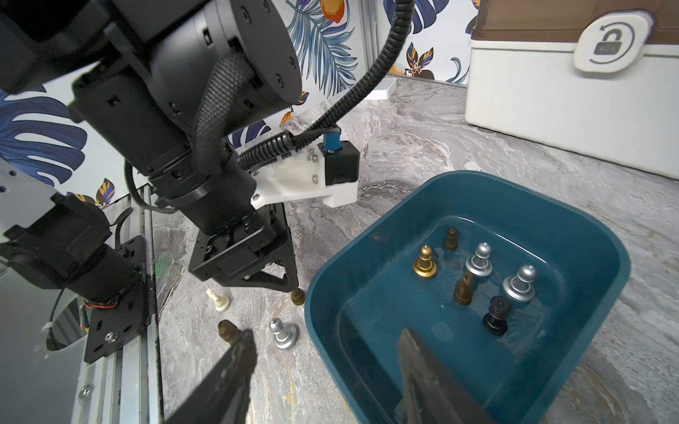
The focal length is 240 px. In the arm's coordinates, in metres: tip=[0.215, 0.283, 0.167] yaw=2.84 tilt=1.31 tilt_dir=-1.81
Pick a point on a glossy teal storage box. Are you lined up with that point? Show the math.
Glossy teal storage box: pixel (369, 298)
Going straight down, the gripper lands at: (359, 399)
Gap right in the image ≈ 0.011 m
Gap up in the image ≈ 0.097 m
Image right, in the arm's axes = (cos(yaw), sin(yaw)) = (cos(2.84), sin(2.84)) = (-0.955, 0.297)
Image up, in the arm's axes = (-sin(yaw), cos(yaw)) = (-0.297, -0.955)
Move = gap right × image right + gap up × image up = 0.011 × (-0.955, 0.297) + 0.097 × (-0.297, -0.955) = (-0.039, -0.089) m
Target = tip + move = (0.215, 0.283) + (-0.039, -0.089) = (0.176, 0.194) m
Distance to move = √((-0.039)² + (-0.089)²) = 0.097 m
Lined up (within 0.02 m)? 0.097 ≥ 0.02, so no
